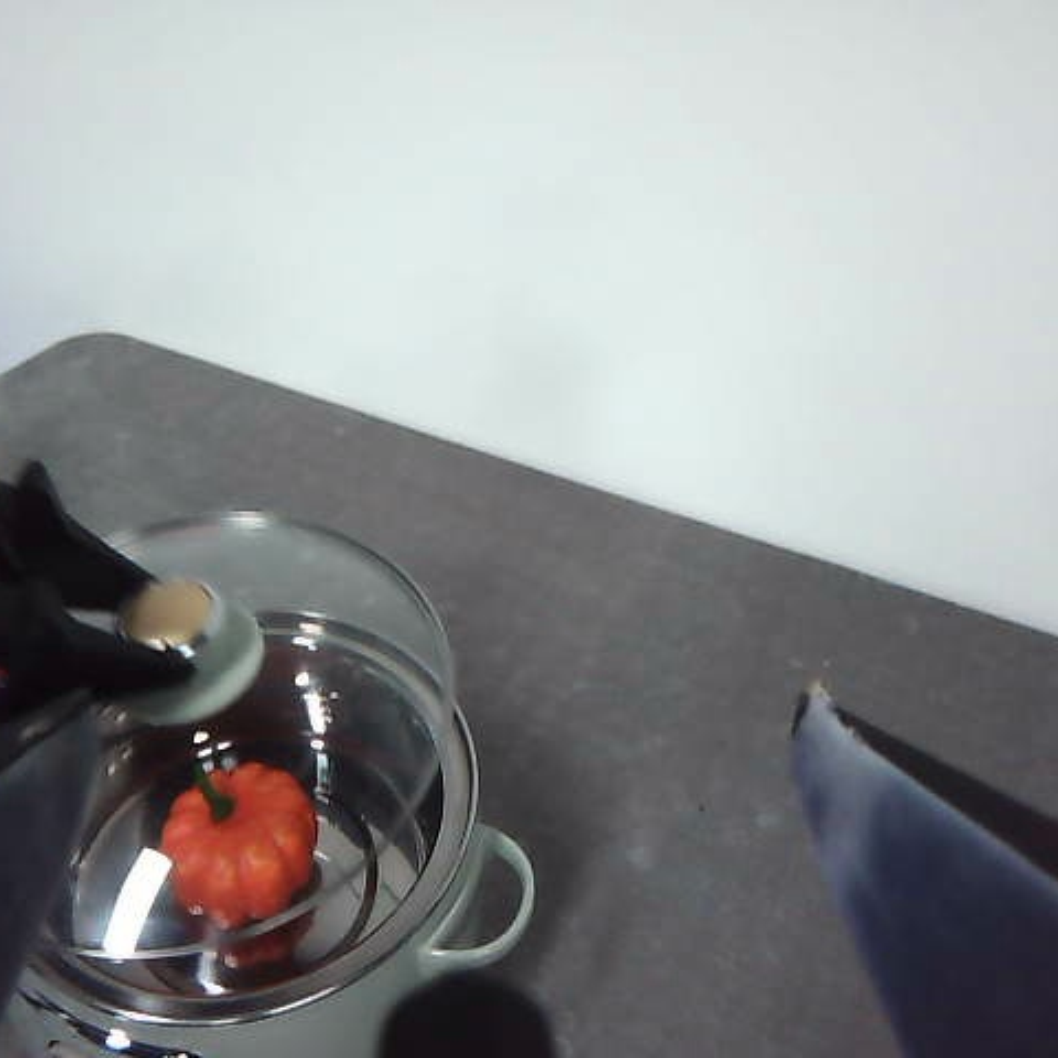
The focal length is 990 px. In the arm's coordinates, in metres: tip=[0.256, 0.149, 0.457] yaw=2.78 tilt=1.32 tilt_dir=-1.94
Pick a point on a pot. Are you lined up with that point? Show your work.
Pot: pixel (455, 882)
Going straight down, the gripper lands: below the image
Gap right in the image ~ 0.024 m
Gap up in the image ~ 0.181 m
Image right, in the arm's axes = (cos(yaw), sin(yaw)) = (cos(2.78), sin(2.78)) = (-0.935, 0.354)
Image up, in the arm's axes = (-sin(yaw), cos(yaw)) = (-0.354, -0.935)
Move = gap right * image right + gap up * image up = 0.024 * (-0.935, 0.354) + 0.181 * (-0.354, -0.935) = (-0.087, -0.161) m
Target = tip + move = (0.256, 0.149) + (-0.087, -0.161) = (0.169, -0.012) m
Distance to move = sqrt((-0.087)**2 + (-0.161)**2) = 0.183 m
Lined up (within 0.02 m)? 0.183 >= 0.02, so no
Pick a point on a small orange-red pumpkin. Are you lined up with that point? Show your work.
Small orange-red pumpkin: pixel (239, 838)
Going straight down, the gripper lands: below the image
Gap right in the image ~ -0.081 m
Gap up in the image ~ 0.217 m
Image right, in the arm's axes = (cos(yaw), sin(yaw)) = (cos(2.78), sin(2.78)) = (-0.935, 0.354)
Image up, in the arm's axes = (-sin(yaw), cos(yaw)) = (-0.354, -0.935)
Move = gap right * image right + gap up * image up = -0.081 * (-0.935, 0.354) + 0.217 * (-0.354, -0.935) = (-0.001, -0.232) m
Target = tip + move = (0.256, 0.149) + (-0.001, -0.232) = (0.255, -0.083) m
Distance to move = sqrt((-0.001)**2 + (-0.232)**2) = 0.232 m
Lined up (within 0.02 m)? 0.232 >= 0.02, so no
